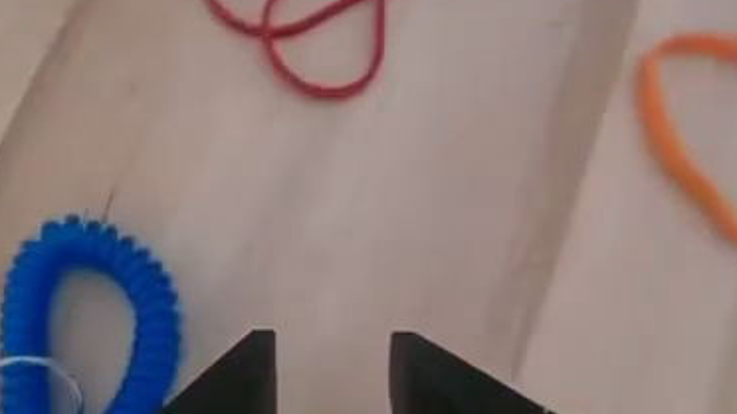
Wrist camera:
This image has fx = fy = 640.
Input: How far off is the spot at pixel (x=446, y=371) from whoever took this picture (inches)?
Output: 3.4 in
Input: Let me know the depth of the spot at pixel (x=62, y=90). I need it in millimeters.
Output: 155 mm
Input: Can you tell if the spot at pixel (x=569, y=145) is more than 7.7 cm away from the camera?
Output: yes
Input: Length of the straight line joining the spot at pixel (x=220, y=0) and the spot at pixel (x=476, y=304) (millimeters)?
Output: 102 mm
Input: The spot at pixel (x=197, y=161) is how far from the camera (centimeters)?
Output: 15.6 cm
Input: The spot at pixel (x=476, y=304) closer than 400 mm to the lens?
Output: yes
